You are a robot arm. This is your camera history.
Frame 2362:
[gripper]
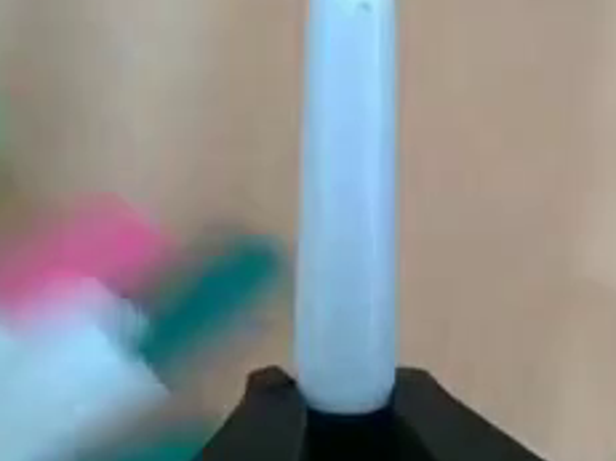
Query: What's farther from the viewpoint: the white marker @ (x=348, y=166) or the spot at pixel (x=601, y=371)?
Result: spot at pixel (x=601, y=371)
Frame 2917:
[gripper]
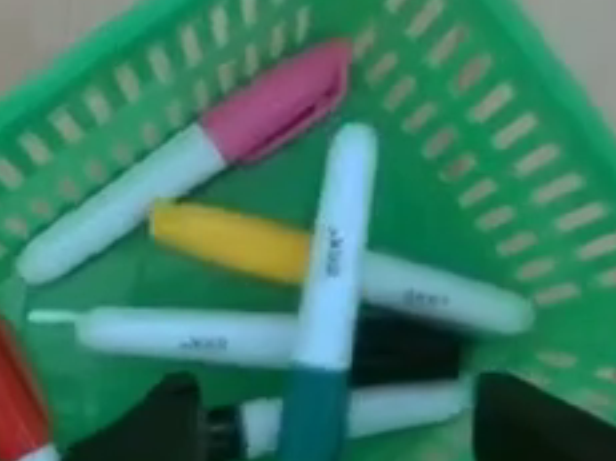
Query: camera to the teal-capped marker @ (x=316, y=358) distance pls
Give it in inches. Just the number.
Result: 6.8
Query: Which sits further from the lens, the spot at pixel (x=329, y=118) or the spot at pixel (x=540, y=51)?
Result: spot at pixel (x=329, y=118)
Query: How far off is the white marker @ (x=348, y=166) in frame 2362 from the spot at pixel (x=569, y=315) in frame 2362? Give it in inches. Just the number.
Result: 4.9
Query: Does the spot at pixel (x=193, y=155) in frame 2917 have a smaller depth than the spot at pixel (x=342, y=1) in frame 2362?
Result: no
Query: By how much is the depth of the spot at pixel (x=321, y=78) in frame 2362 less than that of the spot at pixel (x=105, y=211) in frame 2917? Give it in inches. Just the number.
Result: 3.4
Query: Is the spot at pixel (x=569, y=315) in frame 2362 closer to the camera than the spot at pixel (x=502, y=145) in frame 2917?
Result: no
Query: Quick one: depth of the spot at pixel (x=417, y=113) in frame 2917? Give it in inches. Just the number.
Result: 7.5
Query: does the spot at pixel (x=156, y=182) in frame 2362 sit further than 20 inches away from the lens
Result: no
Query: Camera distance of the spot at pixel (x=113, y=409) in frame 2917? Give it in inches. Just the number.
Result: 7.4
